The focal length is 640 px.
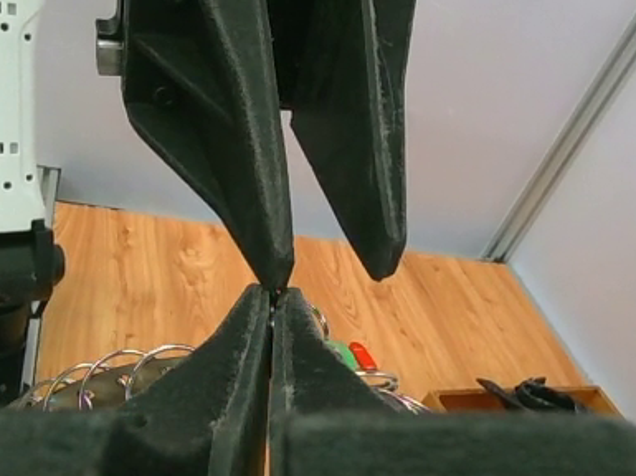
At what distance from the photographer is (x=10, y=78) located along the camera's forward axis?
47.6cm

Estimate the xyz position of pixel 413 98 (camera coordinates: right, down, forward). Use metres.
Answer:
(0.135, -0.197, 0.903)

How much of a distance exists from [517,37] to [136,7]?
2.697 feet

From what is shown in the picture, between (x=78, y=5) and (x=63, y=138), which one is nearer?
(x=78, y=5)

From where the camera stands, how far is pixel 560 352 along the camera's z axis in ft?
3.062

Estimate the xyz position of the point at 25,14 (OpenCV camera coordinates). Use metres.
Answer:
(-0.220, -0.168, 0.469)

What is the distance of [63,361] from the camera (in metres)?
0.617

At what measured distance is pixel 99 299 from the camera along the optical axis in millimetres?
695

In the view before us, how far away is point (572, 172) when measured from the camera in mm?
1008

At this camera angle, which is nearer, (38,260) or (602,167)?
(38,260)

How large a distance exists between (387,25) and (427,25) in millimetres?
733

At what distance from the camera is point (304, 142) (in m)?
0.188

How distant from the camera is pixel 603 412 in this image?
0.795 metres

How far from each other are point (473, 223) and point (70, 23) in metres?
0.689

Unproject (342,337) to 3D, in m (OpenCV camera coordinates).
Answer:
(0.030, 0.121, 0.790)

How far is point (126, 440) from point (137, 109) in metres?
0.151

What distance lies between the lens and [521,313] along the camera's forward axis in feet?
3.215

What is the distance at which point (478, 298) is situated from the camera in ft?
3.173

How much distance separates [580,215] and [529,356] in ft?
0.779

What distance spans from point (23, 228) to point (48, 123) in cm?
33.0

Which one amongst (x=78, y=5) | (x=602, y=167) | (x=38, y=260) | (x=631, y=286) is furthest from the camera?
(x=602, y=167)

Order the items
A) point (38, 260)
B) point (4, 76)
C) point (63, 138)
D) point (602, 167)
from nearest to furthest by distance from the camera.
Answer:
point (4, 76) < point (38, 260) < point (63, 138) < point (602, 167)

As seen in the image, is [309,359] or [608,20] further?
[608,20]
